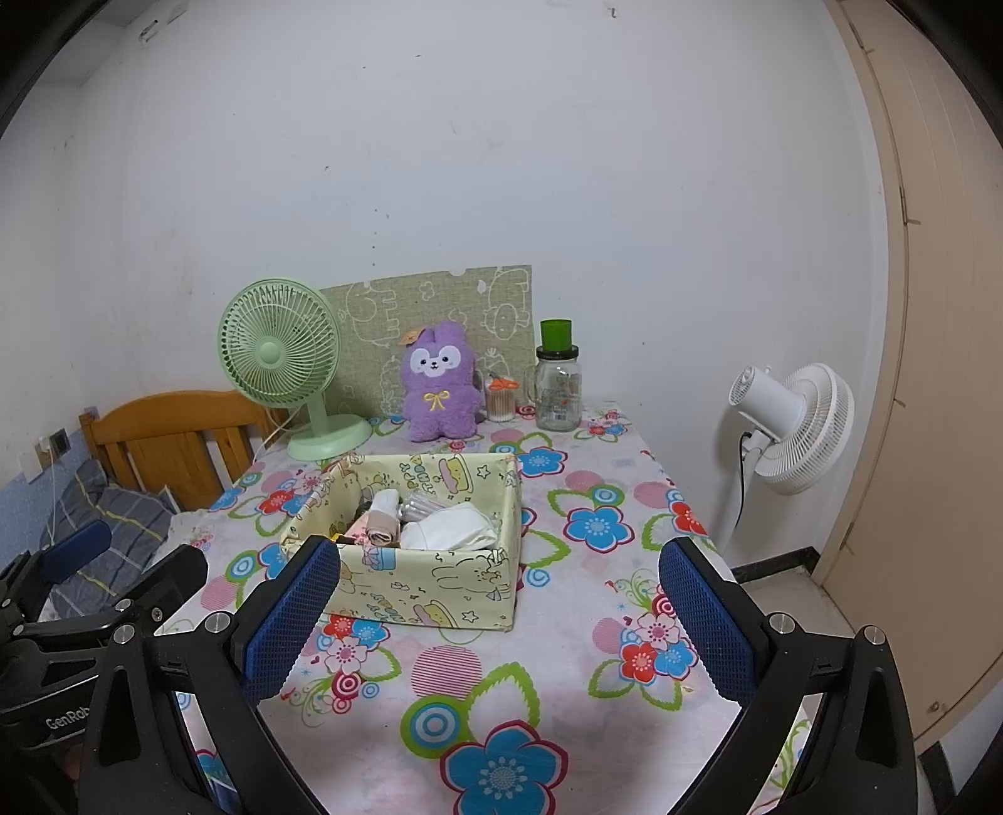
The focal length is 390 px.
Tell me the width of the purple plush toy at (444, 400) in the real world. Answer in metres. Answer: 0.124 m
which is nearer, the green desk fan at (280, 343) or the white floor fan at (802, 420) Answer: That's the green desk fan.
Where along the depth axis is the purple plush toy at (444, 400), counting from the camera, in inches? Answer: About 25.3 in from the camera.
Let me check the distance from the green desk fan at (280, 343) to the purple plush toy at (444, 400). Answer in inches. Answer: It's about 11.2 in.
